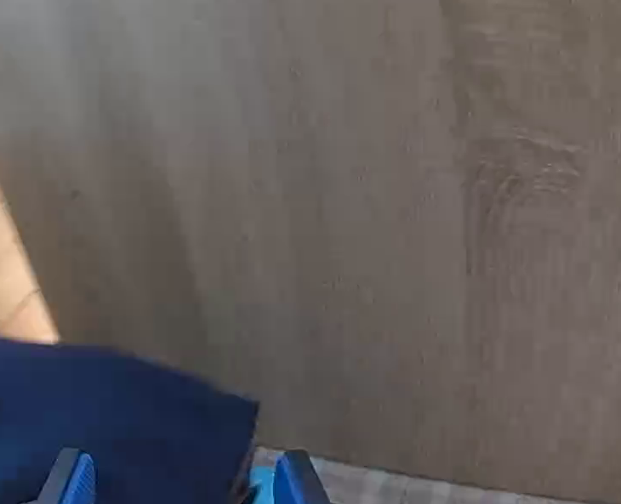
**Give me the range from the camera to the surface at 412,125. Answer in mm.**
About 235 mm

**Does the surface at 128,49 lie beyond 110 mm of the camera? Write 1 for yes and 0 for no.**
1

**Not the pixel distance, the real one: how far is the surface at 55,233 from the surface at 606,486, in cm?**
About 43.2 cm

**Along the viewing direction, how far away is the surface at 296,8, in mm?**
About 229 mm

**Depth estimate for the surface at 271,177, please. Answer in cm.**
About 27.5 cm

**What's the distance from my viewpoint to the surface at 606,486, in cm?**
About 27.5 cm

